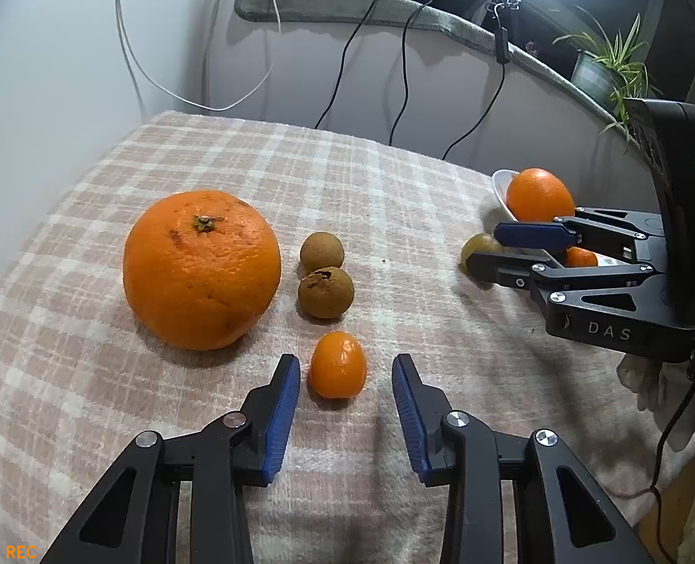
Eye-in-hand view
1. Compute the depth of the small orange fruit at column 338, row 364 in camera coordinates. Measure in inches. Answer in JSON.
{"value_in": 4.5}
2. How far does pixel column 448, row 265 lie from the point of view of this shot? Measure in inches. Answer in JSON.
{"value_in": 8.0}
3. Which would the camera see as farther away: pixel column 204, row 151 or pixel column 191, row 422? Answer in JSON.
{"value": "pixel column 204, row 151"}
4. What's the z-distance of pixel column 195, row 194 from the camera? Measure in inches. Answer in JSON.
{"value_in": 4.4}
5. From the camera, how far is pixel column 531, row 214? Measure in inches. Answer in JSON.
{"value_in": 8.5}
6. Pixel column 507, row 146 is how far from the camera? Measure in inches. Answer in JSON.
{"value_in": 18.8}
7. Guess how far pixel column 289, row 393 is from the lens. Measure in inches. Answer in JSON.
{"value_in": 3.8}
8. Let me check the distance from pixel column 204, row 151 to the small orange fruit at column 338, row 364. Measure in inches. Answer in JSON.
{"value_in": 8.9}
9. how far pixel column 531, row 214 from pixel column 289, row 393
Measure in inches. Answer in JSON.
{"value_in": 9.1}
